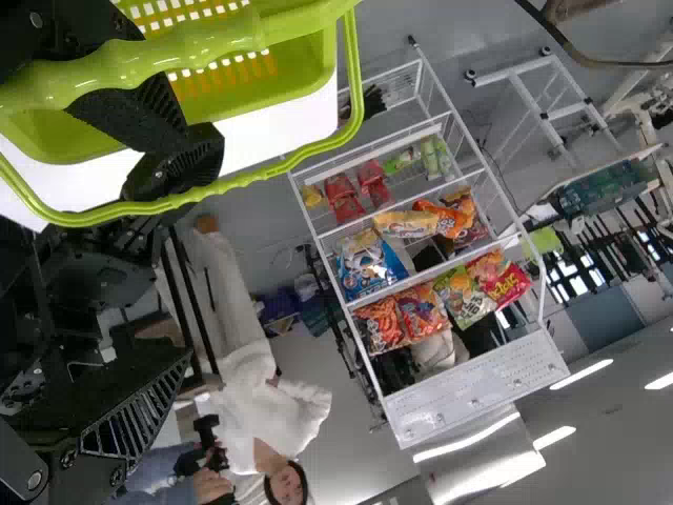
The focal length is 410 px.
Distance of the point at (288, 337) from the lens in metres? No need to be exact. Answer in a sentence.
That's 4.3 m.
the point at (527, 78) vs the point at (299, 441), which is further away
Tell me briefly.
Probably the point at (527, 78).
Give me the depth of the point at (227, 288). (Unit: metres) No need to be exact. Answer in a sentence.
I'd say 2.2 m.
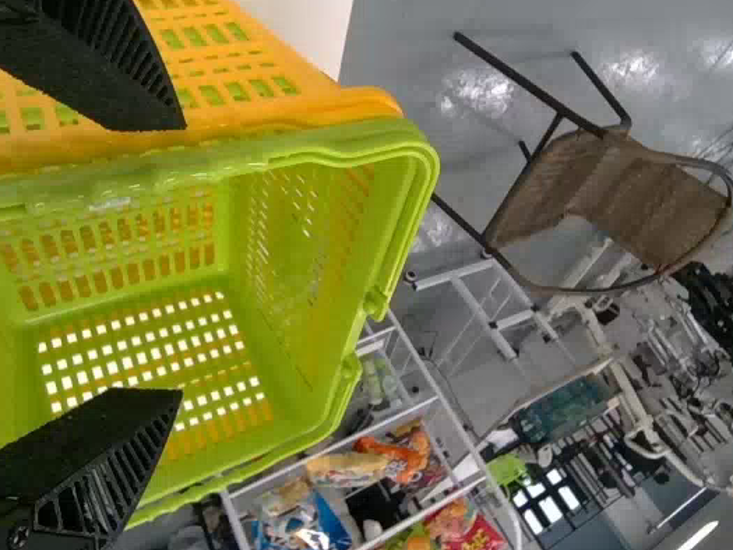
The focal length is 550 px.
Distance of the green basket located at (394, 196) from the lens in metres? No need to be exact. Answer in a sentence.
That's 0.3 m.
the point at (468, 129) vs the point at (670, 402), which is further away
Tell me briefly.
Probably the point at (670, 402).
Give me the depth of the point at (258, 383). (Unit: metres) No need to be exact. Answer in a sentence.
I'd say 0.5 m.
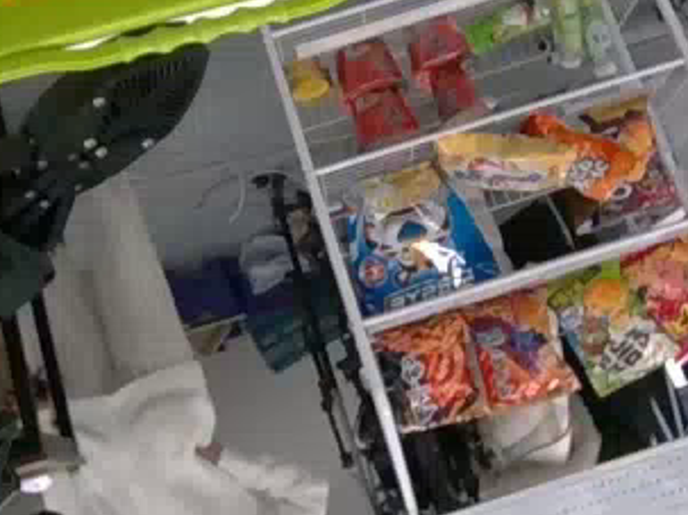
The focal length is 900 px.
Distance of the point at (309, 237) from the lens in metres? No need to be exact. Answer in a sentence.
That's 3.6 m.
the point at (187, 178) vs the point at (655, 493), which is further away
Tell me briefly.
Probably the point at (187, 178).
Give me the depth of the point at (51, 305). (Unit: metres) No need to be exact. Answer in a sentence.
I'd say 2.3 m.
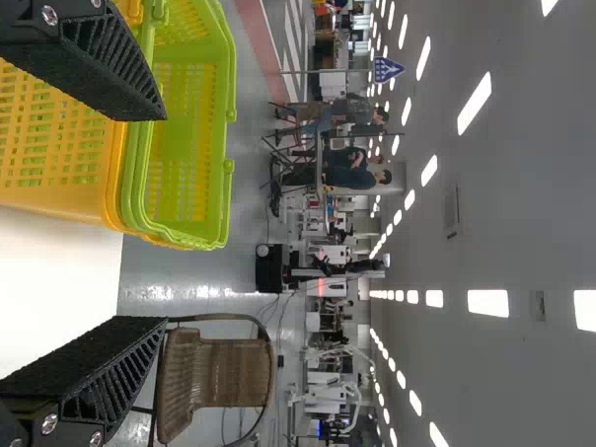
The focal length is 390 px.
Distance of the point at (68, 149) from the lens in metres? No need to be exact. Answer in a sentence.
That's 0.4 m.
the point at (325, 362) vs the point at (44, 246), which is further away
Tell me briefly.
Probably the point at (325, 362).
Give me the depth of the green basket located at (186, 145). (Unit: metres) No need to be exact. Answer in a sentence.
I'd say 0.6 m.
